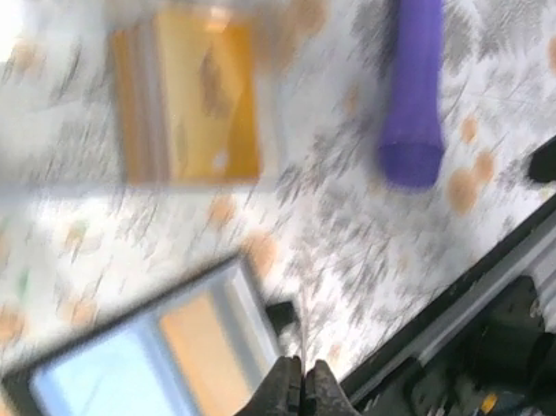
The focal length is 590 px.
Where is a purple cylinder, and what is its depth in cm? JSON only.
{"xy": [414, 84], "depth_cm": 42.5}
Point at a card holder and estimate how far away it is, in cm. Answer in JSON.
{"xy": [136, 387], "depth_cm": 33.2}
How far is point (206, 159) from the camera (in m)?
0.306
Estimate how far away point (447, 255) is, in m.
0.506
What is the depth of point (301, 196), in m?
0.405
